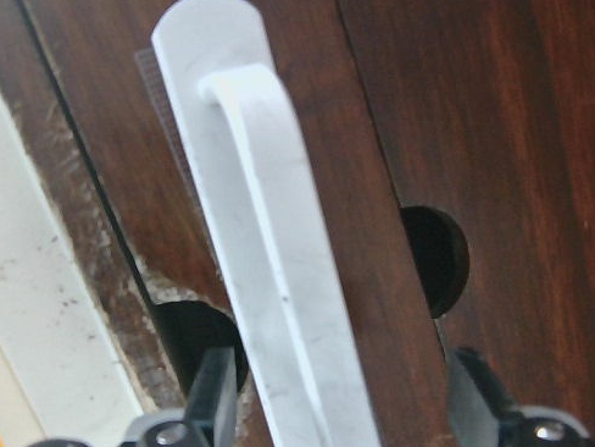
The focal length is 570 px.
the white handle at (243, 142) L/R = left
